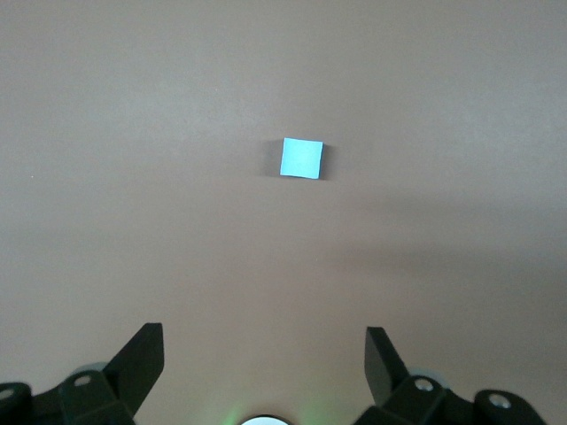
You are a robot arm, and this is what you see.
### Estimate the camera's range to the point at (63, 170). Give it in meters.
around 0.624 m

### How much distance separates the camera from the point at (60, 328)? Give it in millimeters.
around 676 mm

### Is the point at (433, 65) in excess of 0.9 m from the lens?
no

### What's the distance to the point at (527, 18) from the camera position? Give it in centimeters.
around 53.8 cm

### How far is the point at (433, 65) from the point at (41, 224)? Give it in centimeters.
around 75.6 cm

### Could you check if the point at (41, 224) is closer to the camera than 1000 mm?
yes

